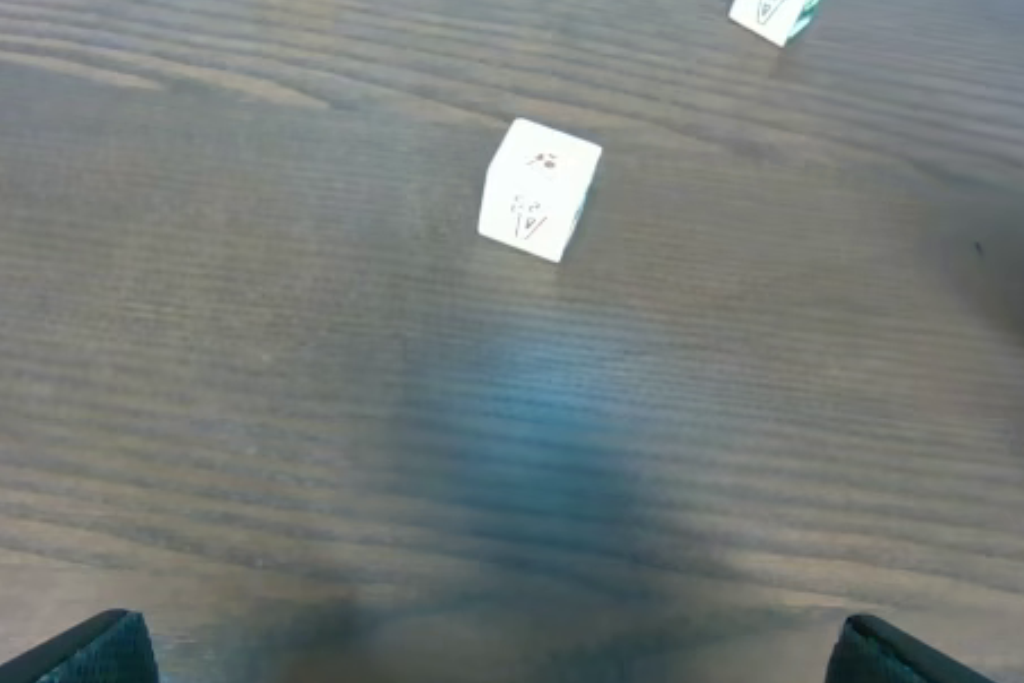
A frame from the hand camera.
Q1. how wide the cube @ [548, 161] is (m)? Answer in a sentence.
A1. To fit around the cube @ [548, 161], the fingers should spread 0.031 m.

